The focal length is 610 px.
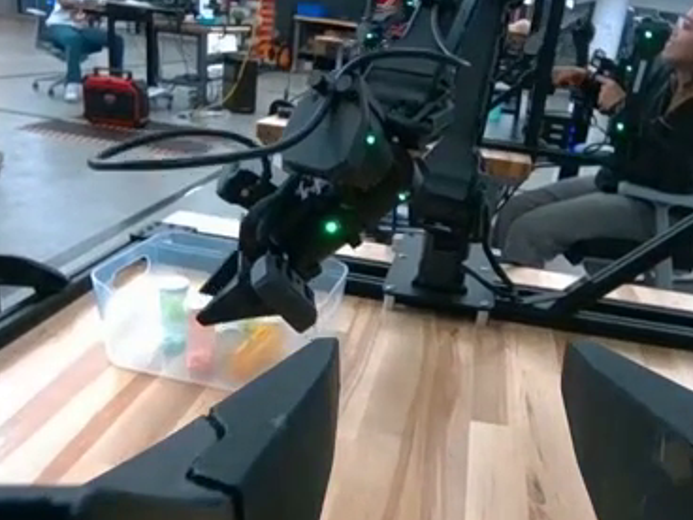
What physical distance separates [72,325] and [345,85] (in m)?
0.37

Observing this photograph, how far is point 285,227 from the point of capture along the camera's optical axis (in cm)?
46.0

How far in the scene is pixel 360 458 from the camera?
468mm

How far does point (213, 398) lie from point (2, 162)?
400.6cm

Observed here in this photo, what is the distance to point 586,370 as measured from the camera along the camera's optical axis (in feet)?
0.30

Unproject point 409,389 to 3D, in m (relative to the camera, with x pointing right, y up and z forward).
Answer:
(0.059, -0.119, 0.562)

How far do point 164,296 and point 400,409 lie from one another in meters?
0.23

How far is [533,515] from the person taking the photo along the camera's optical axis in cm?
42.3

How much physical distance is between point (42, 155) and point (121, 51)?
4.316 ft

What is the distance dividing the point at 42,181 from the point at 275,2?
7.197 feet

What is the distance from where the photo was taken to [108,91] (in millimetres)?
4907

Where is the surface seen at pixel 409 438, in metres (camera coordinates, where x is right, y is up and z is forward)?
(0.052, -0.145, 0.494)

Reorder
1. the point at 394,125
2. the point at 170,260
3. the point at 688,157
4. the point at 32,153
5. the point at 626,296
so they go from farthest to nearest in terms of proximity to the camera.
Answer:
the point at 32,153 > the point at 688,157 > the point at 626,296 > the point at 170,260 > the point at 394,125

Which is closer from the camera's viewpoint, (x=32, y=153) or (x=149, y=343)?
(x=149, y=343)

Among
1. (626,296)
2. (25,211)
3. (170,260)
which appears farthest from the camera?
(25,211)

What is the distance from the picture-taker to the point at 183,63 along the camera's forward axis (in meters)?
5.33

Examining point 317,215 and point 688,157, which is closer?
point 317,215

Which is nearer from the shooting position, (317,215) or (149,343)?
(317,215)

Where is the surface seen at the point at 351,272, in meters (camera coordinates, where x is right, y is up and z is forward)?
(0.008, -0.015, 0.778)

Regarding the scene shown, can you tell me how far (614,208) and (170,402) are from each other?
1.47 metres

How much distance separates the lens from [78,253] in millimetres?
2829

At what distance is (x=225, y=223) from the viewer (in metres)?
0.88

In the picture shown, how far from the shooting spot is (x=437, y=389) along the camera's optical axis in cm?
56.5
